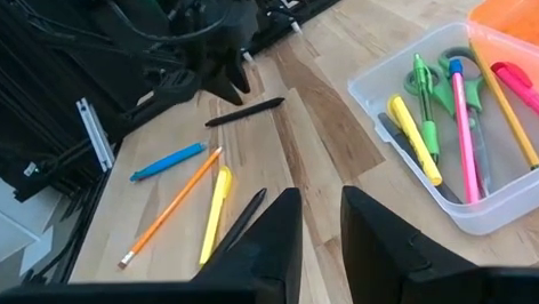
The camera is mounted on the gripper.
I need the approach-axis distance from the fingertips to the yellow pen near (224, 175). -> Roughly 29.4 cm.
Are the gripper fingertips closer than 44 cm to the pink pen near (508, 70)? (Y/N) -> Y.
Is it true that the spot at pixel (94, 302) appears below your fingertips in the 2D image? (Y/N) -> Y.
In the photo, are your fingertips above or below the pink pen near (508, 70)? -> In the photo, the fingertips are below the pink pen near (508, 70).
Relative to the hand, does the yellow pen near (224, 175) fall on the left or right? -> Left, as far as I can tell.
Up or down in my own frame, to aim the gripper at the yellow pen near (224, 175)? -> Move the gripper down.
